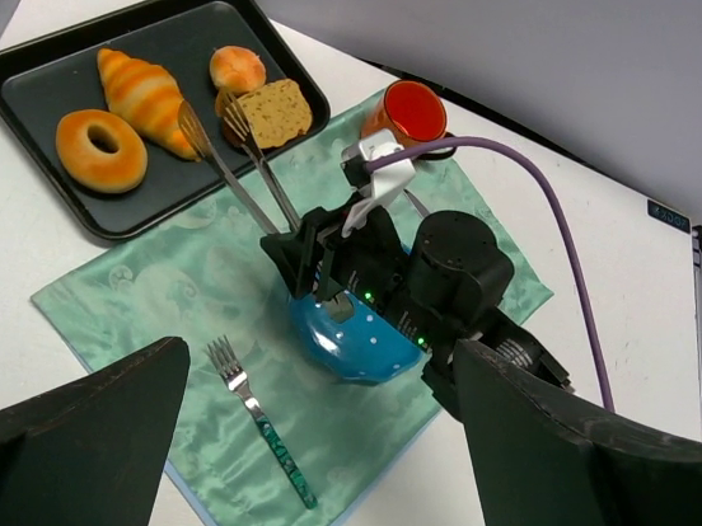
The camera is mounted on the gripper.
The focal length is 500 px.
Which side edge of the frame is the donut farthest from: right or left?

right

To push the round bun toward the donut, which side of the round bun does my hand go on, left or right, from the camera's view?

right

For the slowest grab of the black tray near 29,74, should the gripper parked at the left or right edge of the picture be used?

right

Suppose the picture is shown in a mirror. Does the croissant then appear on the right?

yes

